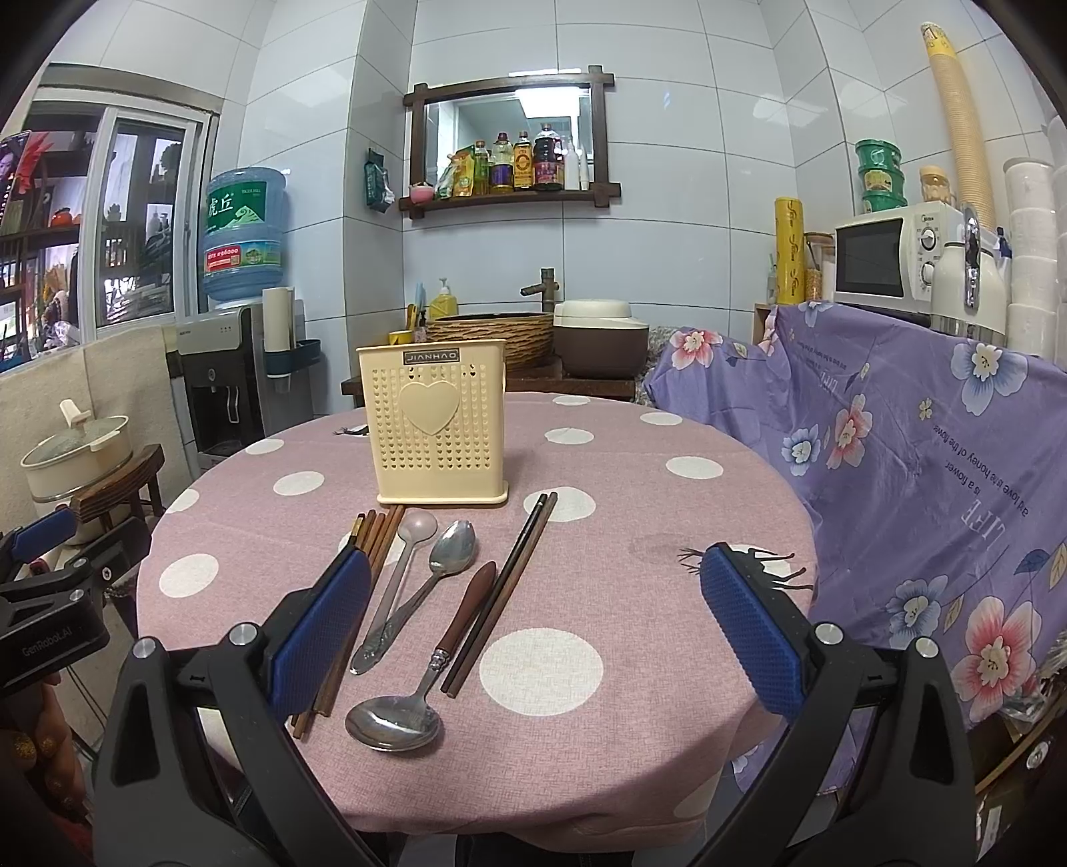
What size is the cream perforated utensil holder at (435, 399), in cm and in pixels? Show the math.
True size ≈ 15.4 cm
Opposite edges: (431, 343), (436, 503)
Size in pixels = √((436 − 431)² + (503 − 343)²) = 160 px
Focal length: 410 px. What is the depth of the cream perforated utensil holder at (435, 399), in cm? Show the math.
Depth = focal length × true size ÷ size in pixels = 410 × 15.4 ÷ 160 = 39.5 cm
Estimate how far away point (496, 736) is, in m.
0.164
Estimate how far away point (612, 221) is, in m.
1.257
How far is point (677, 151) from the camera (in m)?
1.134
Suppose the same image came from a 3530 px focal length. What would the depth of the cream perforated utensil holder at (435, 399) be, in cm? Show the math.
Depth = focal length × true size ÷ size in pixels = 3530 × 15.4 ÷ 160 = 339.8 cm
